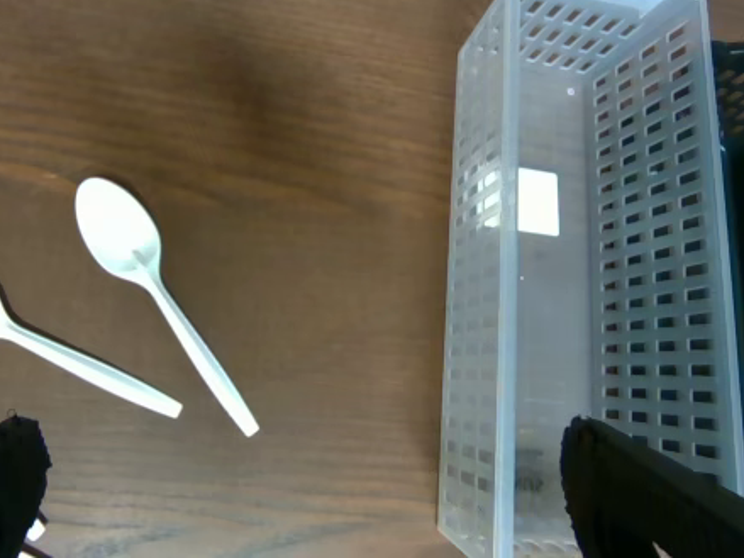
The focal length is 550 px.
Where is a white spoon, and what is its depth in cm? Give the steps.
Position in the image: (117, 228)
Edges: (84, 181), (253, 433)
Apparent size = √((253 - 84)² + (433 - 181)²) = 303 px
True size ≈ 17.3 cm
Distance = focal length · true size / apparent size = 550 · 17.3 / 303 = 31.4 cm
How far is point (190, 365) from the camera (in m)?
0.312
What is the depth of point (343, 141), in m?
0.360
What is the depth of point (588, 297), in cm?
37.1
